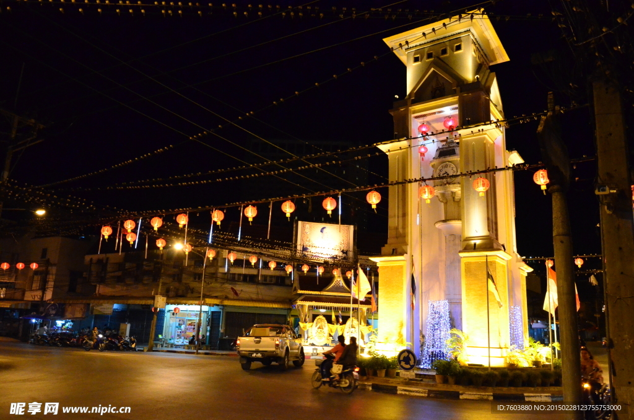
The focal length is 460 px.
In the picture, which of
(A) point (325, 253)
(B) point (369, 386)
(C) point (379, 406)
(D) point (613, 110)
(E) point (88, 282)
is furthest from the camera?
(E) point (88, 282)

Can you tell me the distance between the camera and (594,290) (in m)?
37.6

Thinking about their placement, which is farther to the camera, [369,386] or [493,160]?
[493,160]

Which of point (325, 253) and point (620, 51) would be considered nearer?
point (620, 51)

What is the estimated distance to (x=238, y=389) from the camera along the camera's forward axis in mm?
12453

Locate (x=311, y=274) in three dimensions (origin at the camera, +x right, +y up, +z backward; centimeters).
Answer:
(-41, -495, -3547)

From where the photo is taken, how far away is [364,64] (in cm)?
1114

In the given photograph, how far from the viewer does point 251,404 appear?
10.3 metres

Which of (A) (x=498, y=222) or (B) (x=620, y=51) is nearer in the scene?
(B) (x=620, y=51)

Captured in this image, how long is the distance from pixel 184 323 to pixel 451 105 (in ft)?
90.7

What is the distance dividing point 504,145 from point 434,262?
637 centimetres

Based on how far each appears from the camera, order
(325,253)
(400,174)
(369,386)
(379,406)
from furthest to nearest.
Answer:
(325,253)
(400,174)
(369,386)
(379,406)

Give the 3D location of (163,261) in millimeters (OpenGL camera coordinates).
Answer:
(-11642, -3881, -34906)

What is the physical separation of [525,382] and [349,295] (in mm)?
19981

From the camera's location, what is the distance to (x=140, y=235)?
40781mm

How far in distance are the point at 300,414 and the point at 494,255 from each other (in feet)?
37.4

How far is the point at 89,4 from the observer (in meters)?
8.53

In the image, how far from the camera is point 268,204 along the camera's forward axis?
56781 millimetres

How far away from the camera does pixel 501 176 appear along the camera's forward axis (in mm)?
20969

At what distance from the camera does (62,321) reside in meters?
40.8

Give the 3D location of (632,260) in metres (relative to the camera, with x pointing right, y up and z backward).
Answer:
(4.83, -0.77, -7.04)

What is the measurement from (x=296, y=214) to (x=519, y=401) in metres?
63.6

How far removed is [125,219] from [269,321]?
1884 centimetres
